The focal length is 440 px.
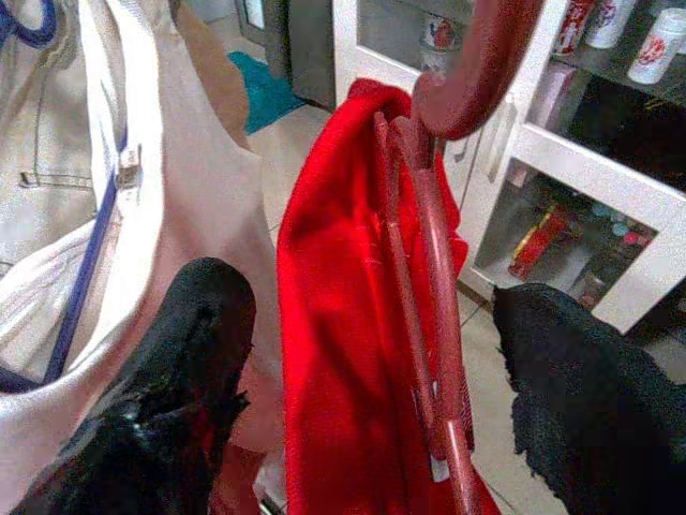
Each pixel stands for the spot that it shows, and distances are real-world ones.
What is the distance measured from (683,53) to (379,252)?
0.67 metres

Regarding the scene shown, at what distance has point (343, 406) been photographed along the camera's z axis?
144 mm

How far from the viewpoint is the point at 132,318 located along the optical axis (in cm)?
19.3

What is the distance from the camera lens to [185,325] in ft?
0.24

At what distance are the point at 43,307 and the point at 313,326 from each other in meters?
0.12

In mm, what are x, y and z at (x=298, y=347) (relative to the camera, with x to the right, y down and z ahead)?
(-15, 32, 152)

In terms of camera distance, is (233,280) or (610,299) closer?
(233,280)

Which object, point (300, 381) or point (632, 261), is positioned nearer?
point (300, 381)

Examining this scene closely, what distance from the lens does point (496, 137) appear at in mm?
732

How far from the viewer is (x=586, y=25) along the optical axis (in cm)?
62.8

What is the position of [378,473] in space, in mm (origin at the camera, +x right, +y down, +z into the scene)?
(12, 69, 136)

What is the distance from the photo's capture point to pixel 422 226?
8.9 centimetres

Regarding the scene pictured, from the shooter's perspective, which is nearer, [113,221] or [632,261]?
[113,221]

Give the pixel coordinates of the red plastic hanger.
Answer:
(434,269)

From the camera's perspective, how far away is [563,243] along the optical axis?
87.1 cm

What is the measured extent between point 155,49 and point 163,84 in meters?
0.02

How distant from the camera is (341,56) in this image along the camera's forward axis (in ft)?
2.90

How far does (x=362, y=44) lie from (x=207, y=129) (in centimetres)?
63.6
